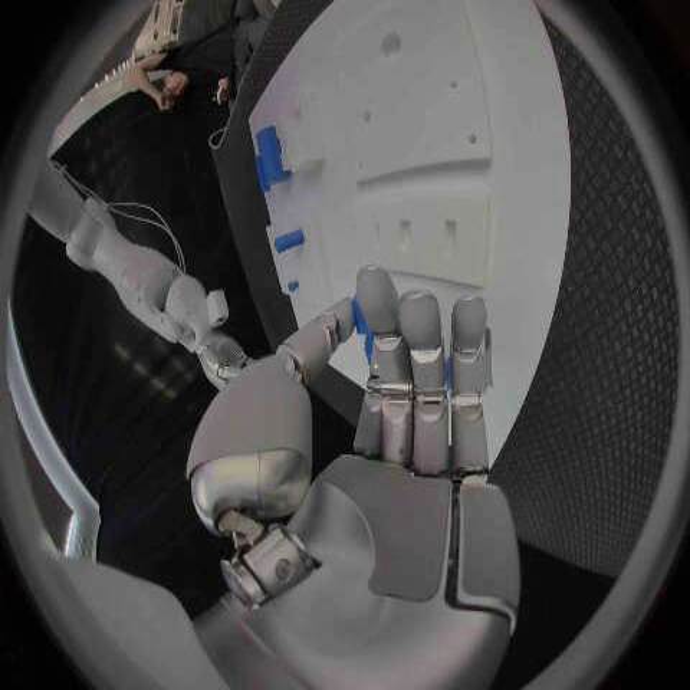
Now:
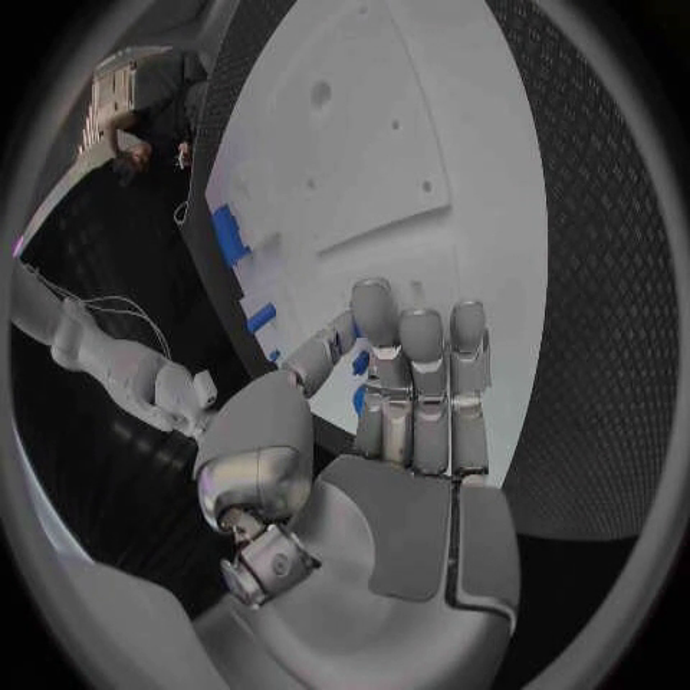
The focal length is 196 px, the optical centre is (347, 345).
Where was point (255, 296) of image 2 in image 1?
[283, 222]
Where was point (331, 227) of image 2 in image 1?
[378, 159]
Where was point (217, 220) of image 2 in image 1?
[259, 143]
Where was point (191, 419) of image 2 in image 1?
[199, 334]
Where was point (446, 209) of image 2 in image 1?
[486, 162]
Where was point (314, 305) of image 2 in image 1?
[344, 235]
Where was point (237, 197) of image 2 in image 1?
[287, 121]
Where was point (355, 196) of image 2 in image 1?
[407, 134]
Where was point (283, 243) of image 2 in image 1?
[325, 171]
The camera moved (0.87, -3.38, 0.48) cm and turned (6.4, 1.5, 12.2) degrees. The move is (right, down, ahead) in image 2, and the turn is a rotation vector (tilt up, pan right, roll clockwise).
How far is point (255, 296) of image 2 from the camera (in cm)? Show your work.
In image 1: (283, 222)
Lens distortion: too large to triangulate
Depth ≈ 25.6 cm
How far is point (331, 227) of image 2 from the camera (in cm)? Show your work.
In image 1: (378, 159)
Lens distortion: too large to triangulate
Depth ≈ 12.9 cm
